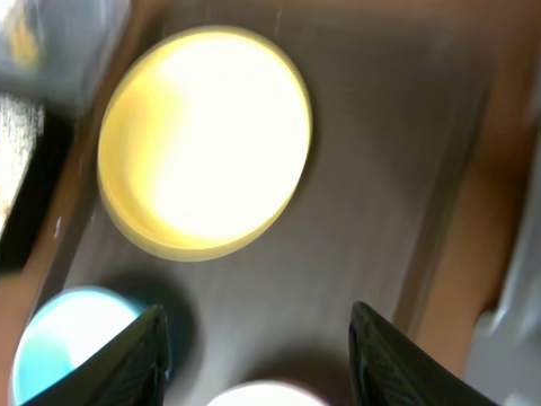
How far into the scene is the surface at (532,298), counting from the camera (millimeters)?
209 millimeters, roughly.
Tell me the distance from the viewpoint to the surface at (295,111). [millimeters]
Looks like 291 millimeters.
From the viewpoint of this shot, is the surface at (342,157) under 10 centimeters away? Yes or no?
no
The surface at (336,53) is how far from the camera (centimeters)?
Roughly 30.7 centimeters from the viewpoint.
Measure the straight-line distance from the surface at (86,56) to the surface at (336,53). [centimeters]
It's about 23.8 centimeters.
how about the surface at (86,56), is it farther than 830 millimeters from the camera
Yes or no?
no
